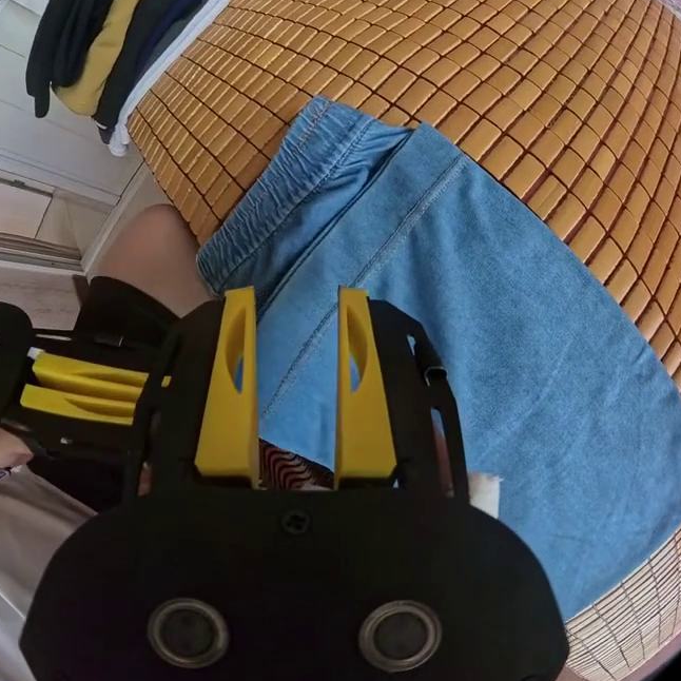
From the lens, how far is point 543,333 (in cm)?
17.6

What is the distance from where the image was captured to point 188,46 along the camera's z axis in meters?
0.265

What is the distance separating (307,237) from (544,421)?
0.214 meters

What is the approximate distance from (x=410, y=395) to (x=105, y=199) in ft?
4.937

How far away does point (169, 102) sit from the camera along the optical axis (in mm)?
280

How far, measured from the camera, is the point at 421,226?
189 mm

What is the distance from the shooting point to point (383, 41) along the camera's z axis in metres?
0.198

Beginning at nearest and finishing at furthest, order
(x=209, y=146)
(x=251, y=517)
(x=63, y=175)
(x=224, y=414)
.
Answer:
(x=251, y=517) < (x=224, y=414) < (x=209, y=146) < (x=63, y=175)

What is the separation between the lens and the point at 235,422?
2.73 inches

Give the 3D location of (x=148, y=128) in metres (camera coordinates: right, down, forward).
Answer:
(-0.276, -0.302, 0.294)

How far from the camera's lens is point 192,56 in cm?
26.4

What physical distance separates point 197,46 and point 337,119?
0.351 metres

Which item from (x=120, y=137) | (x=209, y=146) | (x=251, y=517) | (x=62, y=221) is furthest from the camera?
(x=62, y=221)

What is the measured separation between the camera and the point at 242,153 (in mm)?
249

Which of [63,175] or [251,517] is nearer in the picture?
[251,517]

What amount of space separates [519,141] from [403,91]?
0.112 meters

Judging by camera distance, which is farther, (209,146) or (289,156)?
(209,146)

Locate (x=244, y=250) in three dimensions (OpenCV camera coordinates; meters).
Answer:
(-0.077, -0.071, 0.220)

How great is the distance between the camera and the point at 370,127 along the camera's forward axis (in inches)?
6.99

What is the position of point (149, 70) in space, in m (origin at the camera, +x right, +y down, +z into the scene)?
(-0.286, -0.408, 0.262)

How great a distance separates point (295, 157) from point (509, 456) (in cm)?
26.7

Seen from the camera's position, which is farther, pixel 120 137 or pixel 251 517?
pixel 120 137

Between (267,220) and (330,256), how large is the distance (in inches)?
2.32
